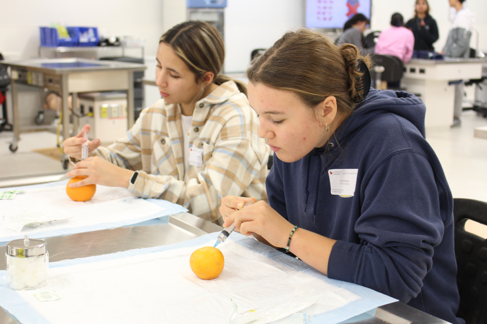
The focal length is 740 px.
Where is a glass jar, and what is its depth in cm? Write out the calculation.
Position in the image: (26, 264)
Edges: (25, 289), (26, 235)
Span in the image = sqrt((26 - 25)^2 + (289 - 235)^2) = 54 px
Real span: about 10.3 cm
Depth = focal length * real span / span in the image = 740 * 10.3 / 54 = 141.1 cm
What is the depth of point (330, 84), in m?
1.53
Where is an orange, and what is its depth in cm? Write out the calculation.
Position in the image: (207, 262)
Edges: (189, 263), (224, 262)
Span in the image = sqrt((224 - 189)^2 + (263 - 262)^2) = 35 px
Real span: about 7.0 cm
Depth = focal length * real span / span in the image = 740 * 7.0 / 35 = 148.0 cm
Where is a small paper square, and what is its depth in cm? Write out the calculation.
Position in the image: (47, 296)
Edges: (33, 296), (61, 297)
Span in the image = sqrt((61 - 33)^2 + (297 - 296)^2) = 28 px
Real span: about 5.2 cm
Depth = focal length * real span / span in the image = 740 * 5.2 / 28 = 137.4 cm
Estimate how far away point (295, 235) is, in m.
1.54
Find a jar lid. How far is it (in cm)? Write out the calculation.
Position in the image: (26, 247)
Edges: (7, 248), (47, 246)
Span in the image = sqrt((47 - 7)^2 + (248 - 246)^2) = 40 px
Real span: about 7.7 cm
Depth = focal length * real span / span in the image = 740 * 7.7 / 40 = 142.4 cm
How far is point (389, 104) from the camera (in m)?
1.56
